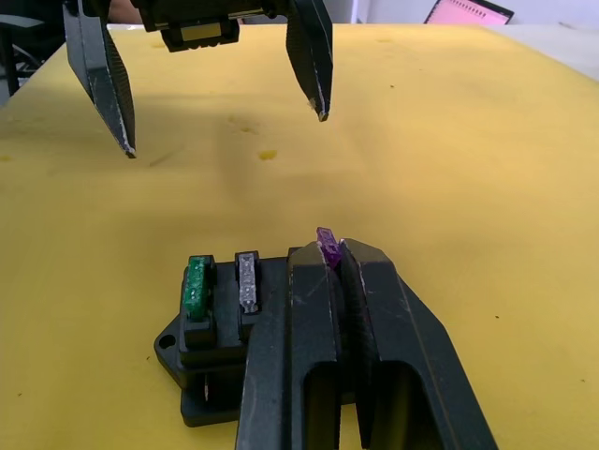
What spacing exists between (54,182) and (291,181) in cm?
11.9

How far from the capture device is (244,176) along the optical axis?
7.61 inches

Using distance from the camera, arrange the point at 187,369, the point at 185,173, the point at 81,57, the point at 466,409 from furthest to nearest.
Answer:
the point at 185,173
the point at 81,57
the point at 187,369
the point at 466,409

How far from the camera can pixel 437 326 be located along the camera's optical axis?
0.066 meters

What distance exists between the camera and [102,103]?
0.402 feet

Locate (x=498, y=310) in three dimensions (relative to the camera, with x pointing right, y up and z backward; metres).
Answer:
(0.074, -0.032, -0.135)

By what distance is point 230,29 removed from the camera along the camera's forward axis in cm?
16.5

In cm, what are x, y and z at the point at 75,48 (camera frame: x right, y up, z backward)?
(-8.1, 6.3, -13.1)

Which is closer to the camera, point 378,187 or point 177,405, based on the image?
point 177,405

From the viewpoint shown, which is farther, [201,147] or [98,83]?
[201,147]

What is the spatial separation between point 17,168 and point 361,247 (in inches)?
7.62

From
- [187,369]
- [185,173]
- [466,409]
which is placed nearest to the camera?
[466,409]

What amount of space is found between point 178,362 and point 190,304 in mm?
18

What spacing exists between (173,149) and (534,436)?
20.2 cm

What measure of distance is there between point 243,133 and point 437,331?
18.8 centimetres

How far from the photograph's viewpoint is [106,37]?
131 millimetres

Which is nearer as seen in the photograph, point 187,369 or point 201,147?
point 187,369

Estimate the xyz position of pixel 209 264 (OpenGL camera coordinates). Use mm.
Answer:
(-28, -12, -113)

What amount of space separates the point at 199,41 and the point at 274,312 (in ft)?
0.473

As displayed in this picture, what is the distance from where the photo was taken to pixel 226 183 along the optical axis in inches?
7.40

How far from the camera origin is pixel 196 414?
4.08 inches

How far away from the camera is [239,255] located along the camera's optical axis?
11.9 centimetres

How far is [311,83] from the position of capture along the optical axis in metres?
0.148
